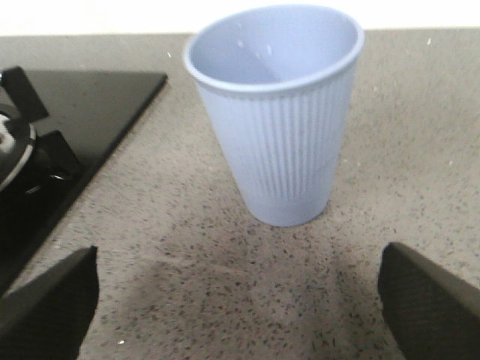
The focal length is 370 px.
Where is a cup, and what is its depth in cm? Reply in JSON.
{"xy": [277, 113], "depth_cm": 14.6}
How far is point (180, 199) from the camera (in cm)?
25.3
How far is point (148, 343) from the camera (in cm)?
18.5
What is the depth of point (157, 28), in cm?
45.8
